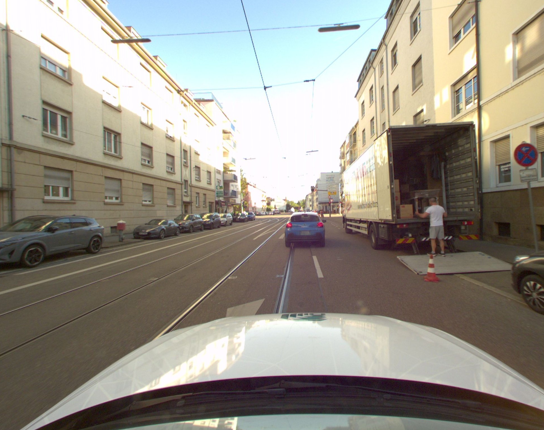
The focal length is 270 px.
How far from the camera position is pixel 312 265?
762cm

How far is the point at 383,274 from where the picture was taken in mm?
6398

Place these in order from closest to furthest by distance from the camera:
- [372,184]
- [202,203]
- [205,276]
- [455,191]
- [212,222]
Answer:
1. [205,276]
2. [455,191]
3. [372,184]
4. [212,222]
5. [202,203]

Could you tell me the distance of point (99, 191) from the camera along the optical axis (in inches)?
722

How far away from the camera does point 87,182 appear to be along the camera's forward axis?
17.4 metres

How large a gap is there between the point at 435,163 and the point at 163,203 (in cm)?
2332

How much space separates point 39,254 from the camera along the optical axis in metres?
9.97

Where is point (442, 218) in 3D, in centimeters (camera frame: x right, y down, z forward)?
(510, 10, 764)

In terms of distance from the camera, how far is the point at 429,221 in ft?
24.6

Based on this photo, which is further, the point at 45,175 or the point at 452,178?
the point at 45,175

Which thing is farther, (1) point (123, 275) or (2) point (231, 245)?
(2) point (231, 245)

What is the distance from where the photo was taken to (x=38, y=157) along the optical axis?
14.4 metres

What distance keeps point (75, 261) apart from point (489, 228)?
15.6 metres

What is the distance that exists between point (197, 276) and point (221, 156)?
3986cm

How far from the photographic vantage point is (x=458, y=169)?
845 centimetres

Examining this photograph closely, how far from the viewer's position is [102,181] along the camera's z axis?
61.0ft

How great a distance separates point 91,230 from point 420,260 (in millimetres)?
12658

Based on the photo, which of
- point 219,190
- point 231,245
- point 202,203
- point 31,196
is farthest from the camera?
point 219,190

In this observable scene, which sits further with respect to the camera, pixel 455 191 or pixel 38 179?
pixel 38 179

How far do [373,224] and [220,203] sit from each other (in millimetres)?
29744

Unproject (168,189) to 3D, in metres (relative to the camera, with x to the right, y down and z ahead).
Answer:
(-9.90, -2.54, 27.79)

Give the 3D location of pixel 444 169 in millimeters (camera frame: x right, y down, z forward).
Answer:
(6245, -1611, 9167)

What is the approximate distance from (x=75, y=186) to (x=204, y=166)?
70.3ft
